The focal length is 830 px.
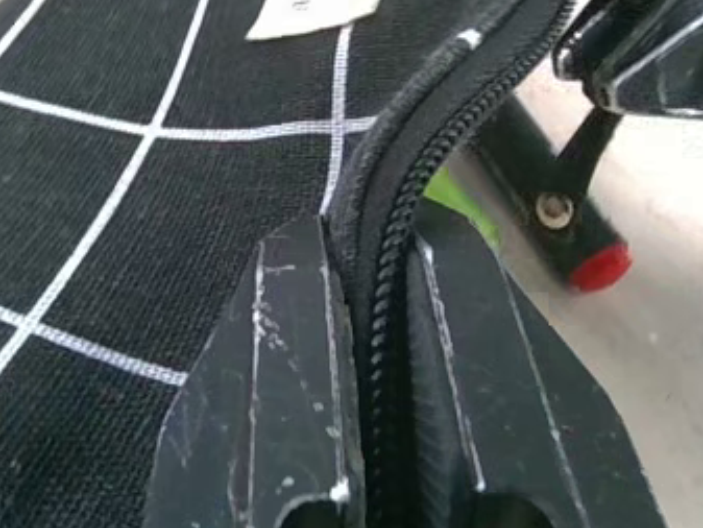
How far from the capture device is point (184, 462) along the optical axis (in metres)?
0.062

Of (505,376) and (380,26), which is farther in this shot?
(380,26)

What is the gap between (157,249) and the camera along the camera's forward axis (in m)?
0.113

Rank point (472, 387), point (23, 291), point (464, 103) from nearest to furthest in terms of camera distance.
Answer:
point (472, 387)
point (464, 103)
point (23, 291)

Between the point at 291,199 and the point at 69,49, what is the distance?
0.060 m

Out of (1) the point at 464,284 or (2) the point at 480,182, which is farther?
(2) the point at 480,182

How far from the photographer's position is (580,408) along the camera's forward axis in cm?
6.5

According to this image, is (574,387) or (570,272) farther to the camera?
(570,272)

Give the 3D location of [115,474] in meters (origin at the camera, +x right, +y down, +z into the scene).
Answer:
(-0.028, 0.025, 0.096)

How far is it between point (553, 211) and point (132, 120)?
121 mm

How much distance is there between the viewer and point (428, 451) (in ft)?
0.215

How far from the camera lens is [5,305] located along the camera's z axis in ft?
0.359

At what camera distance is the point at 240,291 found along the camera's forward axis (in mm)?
75

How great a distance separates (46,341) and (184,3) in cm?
6.9

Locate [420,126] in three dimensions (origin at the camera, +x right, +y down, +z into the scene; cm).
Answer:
(0.7, -1.5, 8.7)

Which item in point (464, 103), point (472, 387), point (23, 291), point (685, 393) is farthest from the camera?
point (685, 393)

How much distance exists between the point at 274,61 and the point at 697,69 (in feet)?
0.218

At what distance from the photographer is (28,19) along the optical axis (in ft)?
0.479

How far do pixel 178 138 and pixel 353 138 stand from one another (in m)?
0.029

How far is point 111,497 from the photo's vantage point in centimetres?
9.5

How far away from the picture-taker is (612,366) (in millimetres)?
200

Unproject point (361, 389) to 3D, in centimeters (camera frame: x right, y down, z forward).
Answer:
(0.1, 1.1, 7.4)

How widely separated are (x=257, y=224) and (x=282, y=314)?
0.138 ft
